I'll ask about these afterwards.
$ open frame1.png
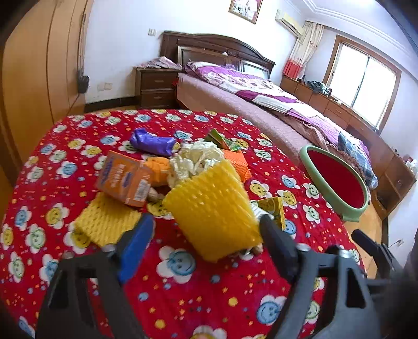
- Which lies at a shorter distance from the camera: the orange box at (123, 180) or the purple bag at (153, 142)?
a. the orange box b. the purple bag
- a
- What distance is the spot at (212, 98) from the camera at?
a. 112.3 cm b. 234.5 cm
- a
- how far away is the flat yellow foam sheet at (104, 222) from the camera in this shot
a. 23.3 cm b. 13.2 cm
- b
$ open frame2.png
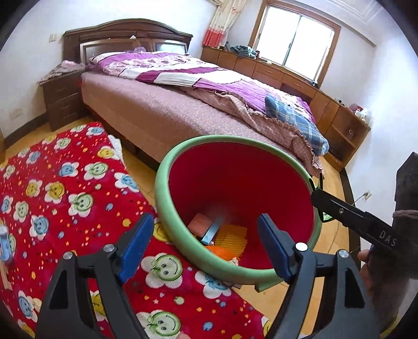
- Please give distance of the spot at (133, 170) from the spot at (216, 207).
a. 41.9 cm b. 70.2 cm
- b
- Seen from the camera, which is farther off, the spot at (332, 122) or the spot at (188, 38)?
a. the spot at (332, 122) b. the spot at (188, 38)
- b
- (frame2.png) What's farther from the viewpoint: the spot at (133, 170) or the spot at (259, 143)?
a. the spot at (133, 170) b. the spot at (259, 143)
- a
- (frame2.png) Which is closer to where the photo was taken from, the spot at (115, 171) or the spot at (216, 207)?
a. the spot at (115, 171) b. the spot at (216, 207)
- a
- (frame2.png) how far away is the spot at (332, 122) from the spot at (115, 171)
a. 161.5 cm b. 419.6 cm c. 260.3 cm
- c
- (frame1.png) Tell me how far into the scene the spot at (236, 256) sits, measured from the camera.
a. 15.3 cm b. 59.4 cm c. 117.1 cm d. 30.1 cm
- a
